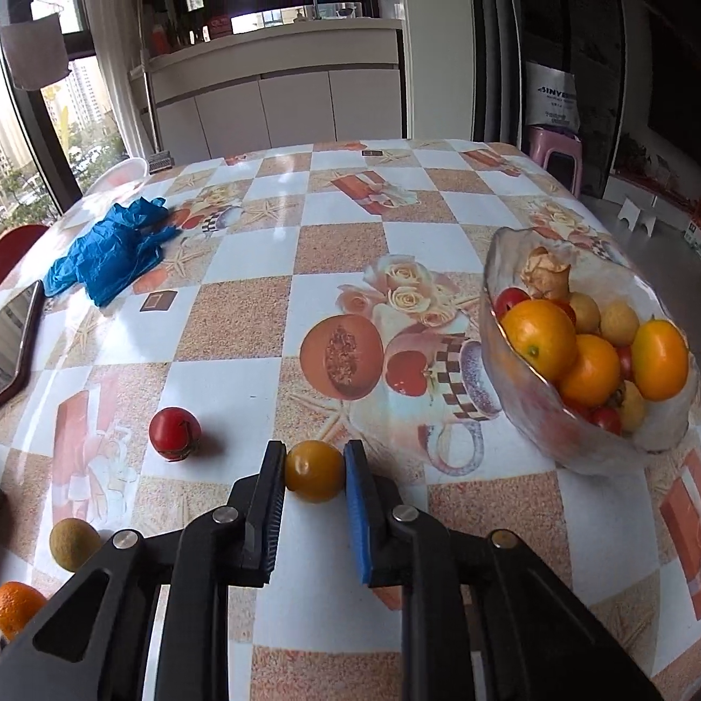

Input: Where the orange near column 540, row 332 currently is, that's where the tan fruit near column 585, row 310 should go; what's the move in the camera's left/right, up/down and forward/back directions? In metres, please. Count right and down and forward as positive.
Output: (-0.059, 0.017, -0.028)
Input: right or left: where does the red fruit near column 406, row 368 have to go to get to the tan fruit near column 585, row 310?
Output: right
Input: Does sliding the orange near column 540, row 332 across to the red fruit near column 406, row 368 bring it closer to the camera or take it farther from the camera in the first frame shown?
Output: farther
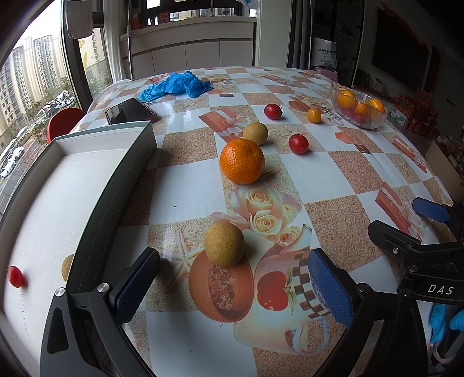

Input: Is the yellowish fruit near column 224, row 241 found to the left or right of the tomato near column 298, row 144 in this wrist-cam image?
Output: left
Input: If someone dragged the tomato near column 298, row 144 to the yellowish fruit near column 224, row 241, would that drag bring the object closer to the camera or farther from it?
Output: closer
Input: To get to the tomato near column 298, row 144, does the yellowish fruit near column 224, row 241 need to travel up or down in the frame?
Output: up
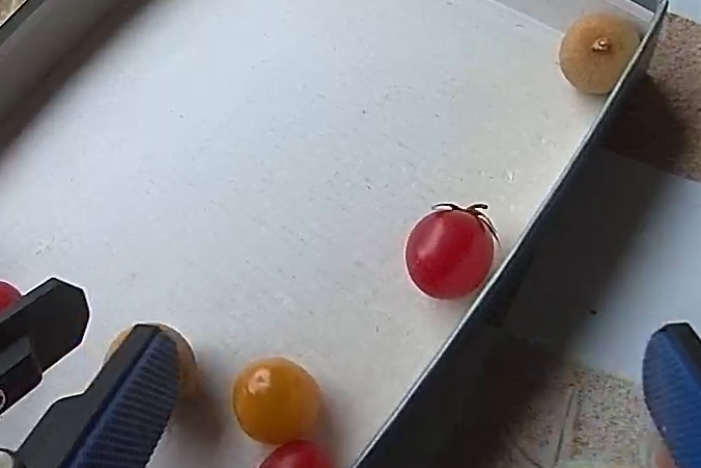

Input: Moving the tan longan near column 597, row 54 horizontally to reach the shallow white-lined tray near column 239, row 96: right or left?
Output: left
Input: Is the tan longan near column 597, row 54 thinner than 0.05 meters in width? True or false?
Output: true
